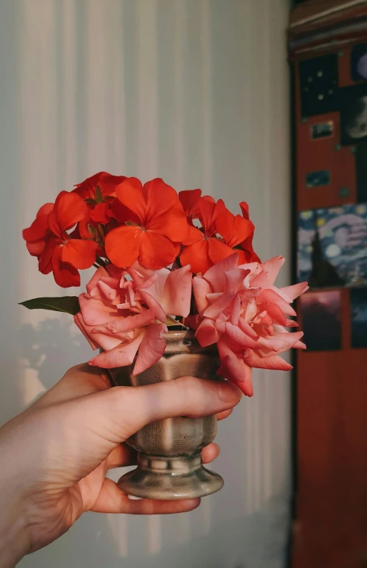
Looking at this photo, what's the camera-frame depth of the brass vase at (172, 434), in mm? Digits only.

389

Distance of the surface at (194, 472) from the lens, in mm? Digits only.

401

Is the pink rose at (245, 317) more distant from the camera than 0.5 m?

Nope.

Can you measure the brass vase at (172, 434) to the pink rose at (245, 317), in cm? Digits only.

7.5

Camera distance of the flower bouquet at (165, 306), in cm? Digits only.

36.9

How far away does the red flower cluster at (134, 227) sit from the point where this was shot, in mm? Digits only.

368

